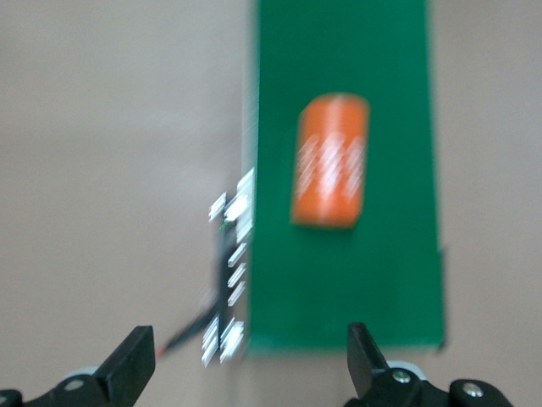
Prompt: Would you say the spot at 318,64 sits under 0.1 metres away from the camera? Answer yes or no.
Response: No

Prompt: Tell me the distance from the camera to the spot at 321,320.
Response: Roughly 0.240 metres

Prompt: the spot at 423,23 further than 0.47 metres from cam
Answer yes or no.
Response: No

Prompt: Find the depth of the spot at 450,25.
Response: Roughly 0.352 metres

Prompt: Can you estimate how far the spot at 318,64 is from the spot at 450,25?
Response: Roughly 0.201 metres

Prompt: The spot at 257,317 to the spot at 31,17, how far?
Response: Roughly 0.351 metres

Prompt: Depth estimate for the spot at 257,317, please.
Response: Roughly 0.236 metres

